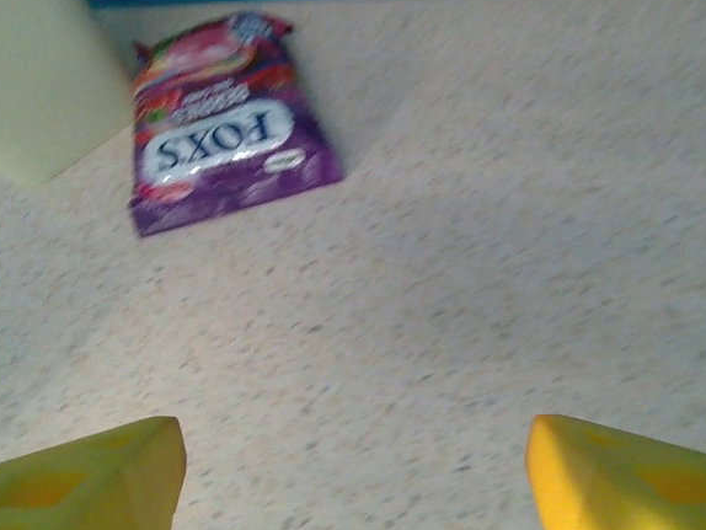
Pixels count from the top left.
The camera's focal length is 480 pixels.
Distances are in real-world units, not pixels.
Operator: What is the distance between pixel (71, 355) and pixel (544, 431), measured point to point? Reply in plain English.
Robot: They're about 27.5 cm apart.
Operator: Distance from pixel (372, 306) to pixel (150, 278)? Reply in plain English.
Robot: It's about 13.8 cm.
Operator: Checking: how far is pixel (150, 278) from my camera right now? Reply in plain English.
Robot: Depth: 29.3 cm.
